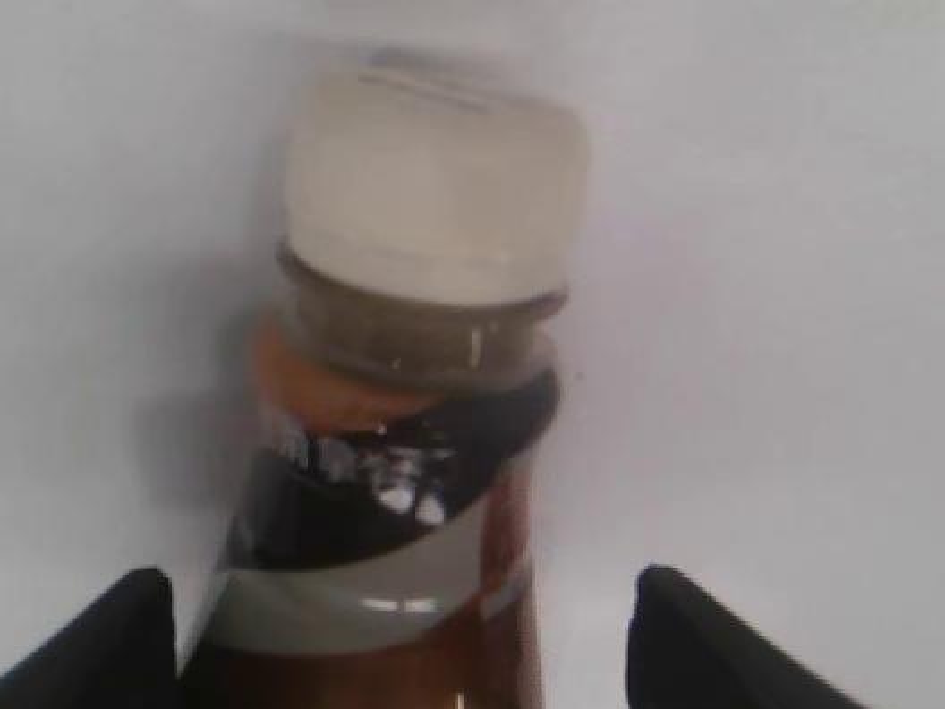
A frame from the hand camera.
Input: depth of the coffee at column 387, row 536
[A] 212 millimeters
[B] 98 millimeters
Output: B
